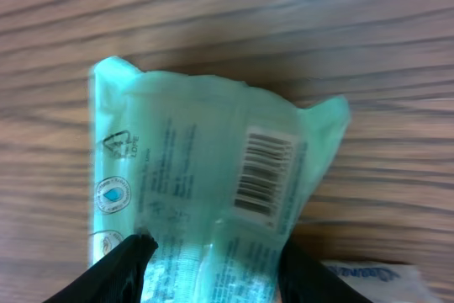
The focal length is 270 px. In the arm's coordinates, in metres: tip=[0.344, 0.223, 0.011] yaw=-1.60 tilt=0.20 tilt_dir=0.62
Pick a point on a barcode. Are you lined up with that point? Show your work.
Barcode: pixel (268, 152)
Spot straight below the gripper: (212, 250)
Gap right in the picture ≈ 0.017 m
Gap up in the picture ≈ 0.037 m
Picture right, in the arm's axes = (cos(yaw), sin(yaw)) = (cos(-1.60), sin(-1.60)) = (-0.029, -1.000)
Picture up, in the arm's axes = (-sin(yaw), cos(yaw)) = (1.000, -0.029)
Move = gap right × picture right + gap up × picture up = 0.017 × (-0.029, -1.000) + 0.037 × (1.000, -0.029) = (0.037, -0.018) m
Goal = tip + move = (0.344, 0.223) + (0.037, -0.018) = (0.381, 0.205) m
Distance to move = √(0.037² + (-0.018)²) = 0.041 m
Lined up (within 0.02 m)? 0.041 ≥ 0.02, so no
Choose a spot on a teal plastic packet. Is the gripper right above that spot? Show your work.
Teal plastic packet: pixel (212, 156)
Spot straight below the gripper: (212, 250)
Gap right in the picture ≈ 0.000 m
Gap up in the picture ≈ 0.034 m
Picture right, in the arm's axes = (cos(yaw), sin(yaw)) = (cos(-1.60), sin(-1.60)) = (-0.029, -1.000)
Picture up, in the arm's axes = (-sin(yaw), cos(yaw)) = (1.000, -0.029)
Move = gap right × picture right + gap up × picture up = 0.000 × (-0.029, -1.000) + 0.034 × (1.000, -0.029) = (0.034, -0.001) m
Goal = tip + move = (0.344, 0.223) + (0.034, -0.001) = (0.378, 0.222) m
Distance to move = √(0.034² + (-0.001)²) = 0.034 m
Lined up (within 0.02 m)? 0.034 ≥ 0.02, so no
